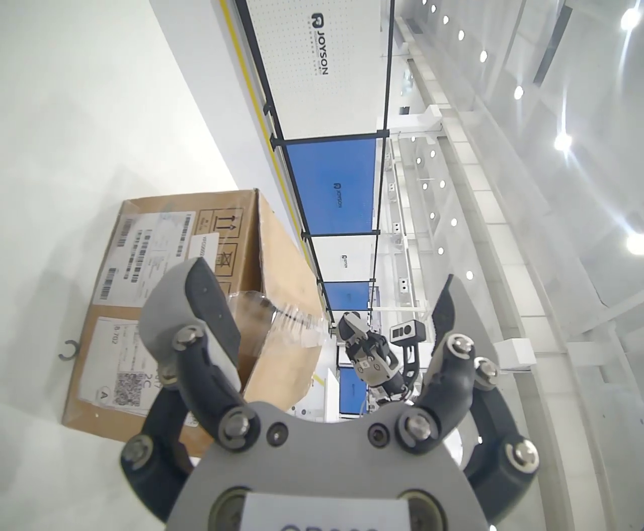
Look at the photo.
(1) I want to know how far the point at (x=482, y=91) is from the small black C-shaped clip at pixel (x=71, y=351). Report lengths in m. Tell me briefly.
Solution: Somewhere around 7.02 meters.
(2) I want to know how far the point at (x=384, y=146) is from the point at (x=184, y=255). Report lengths in m. Tell me briefly.
Solution: Somewhere around 2.53 meters.
(3) I want to know how far the point at (x=347, y=141) is from the point at (x=490, y=300). Report lengths in m. Tell me briefly.
Solution: Somewhere around 4.32 meters.
(4) I want to know how far the point at (x=130, y=236) is from the point at (x=453, y=380). Report lengths in m. Tell me briefly.
Solution: Somewhere around 0.31 meters.
(5) what depth is the small black C-shaped clip at pixel (x=71, y=351) at
Report lengths in m. Tell me briefly.
Solution: Around 0.21 meters.
(6) What's the depth of the point at (x=490, y=300) in this frame? Report lengths in m. Tell me briefly.
Solution: Roughly 4.72 meters from the viewpoint.
(7) From where this photo was taken, how far away is the point at (x=482, y=91)? Report lengths in m. Tell me briefly.
Solution: Around 4.88 meters.
